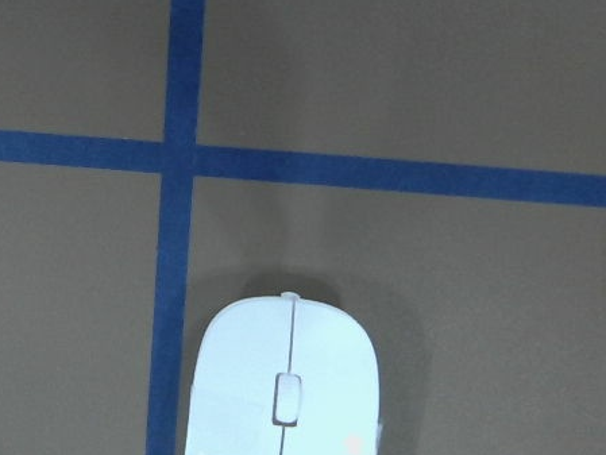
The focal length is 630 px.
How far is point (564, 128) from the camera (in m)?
0.18
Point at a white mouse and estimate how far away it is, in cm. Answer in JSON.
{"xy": [286, 398], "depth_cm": 18.4}
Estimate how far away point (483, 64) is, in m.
0.18
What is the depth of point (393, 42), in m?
0.18
